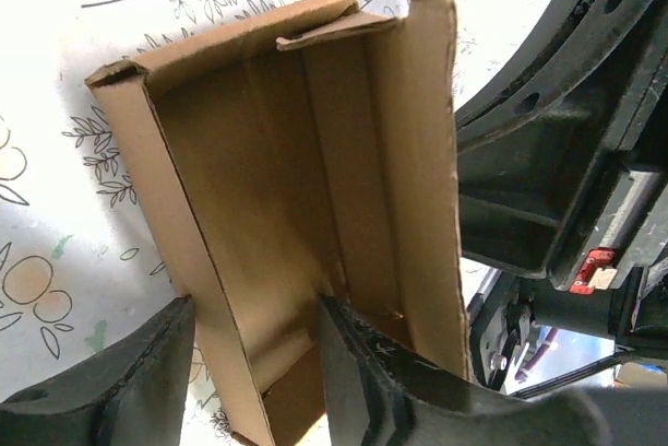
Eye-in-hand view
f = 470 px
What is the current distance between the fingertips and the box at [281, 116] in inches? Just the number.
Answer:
2.6
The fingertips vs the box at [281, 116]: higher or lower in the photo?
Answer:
lower
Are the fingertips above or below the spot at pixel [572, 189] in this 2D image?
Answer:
below
